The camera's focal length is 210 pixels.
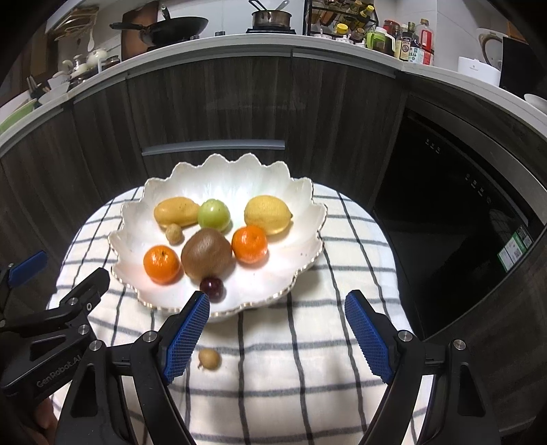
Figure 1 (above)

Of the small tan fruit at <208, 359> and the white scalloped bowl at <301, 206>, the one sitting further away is the white scalloped bowl.
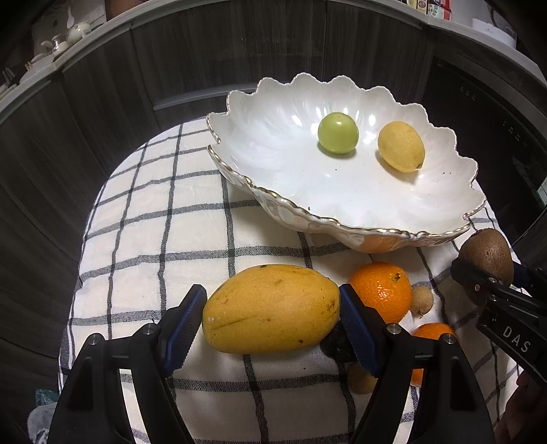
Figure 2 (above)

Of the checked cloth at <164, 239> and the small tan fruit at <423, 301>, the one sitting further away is the checked cloth.
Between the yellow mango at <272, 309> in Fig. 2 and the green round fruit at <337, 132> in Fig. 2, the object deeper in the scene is the green round fruit.
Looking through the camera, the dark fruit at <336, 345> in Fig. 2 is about 11 cm away.
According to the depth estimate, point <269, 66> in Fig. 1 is 51 cm from the camera.
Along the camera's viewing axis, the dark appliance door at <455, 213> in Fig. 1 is 38 cm out.
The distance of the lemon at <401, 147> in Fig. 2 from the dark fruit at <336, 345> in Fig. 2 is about 20 cm.
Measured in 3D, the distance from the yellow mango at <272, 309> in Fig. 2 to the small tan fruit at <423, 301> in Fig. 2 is 12 cm.
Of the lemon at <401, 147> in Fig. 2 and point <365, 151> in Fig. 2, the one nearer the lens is the lemon at <401, 147> in Fig. 2.
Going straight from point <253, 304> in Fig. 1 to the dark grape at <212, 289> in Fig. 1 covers 7 cm.
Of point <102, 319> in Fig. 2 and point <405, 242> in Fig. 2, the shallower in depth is point <405, 242> in Fig. 2.
